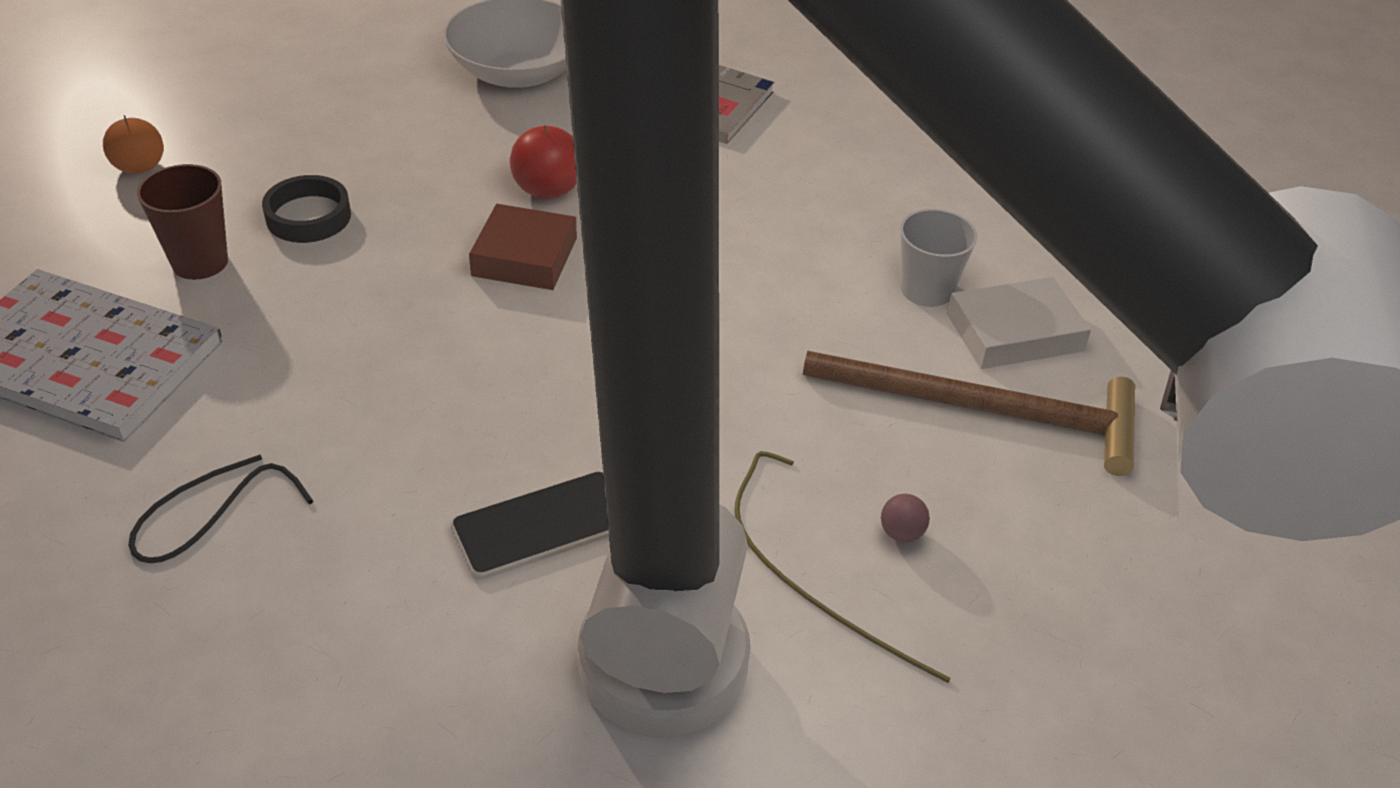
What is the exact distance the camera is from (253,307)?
4.517ft

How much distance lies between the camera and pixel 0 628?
3.571 feet

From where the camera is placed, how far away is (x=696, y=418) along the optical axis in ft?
2.789

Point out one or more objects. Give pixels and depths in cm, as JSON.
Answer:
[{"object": "cup", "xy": [190, 228], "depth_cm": 134.9}, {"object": "bowl", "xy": [509, 41], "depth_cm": 175.0}]

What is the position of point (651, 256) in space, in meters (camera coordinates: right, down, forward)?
(-0.027, -0.076, 0.749)

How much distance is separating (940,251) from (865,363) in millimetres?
197

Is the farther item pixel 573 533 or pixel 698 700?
pixel 573 533

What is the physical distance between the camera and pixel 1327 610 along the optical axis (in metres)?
1.159

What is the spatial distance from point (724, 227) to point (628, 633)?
2.126 feet

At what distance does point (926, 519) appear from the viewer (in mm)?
1172

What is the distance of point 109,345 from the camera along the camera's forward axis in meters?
1.300

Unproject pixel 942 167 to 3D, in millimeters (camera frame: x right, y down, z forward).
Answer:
(289, -270, 1607)

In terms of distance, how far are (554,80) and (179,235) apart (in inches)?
21.44

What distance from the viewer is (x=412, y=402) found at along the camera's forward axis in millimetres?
1290

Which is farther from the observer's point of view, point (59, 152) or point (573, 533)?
point (59, 152)

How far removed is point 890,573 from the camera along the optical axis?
116.8cm

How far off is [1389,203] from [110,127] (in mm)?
1476

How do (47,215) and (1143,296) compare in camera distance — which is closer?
(1143,296)
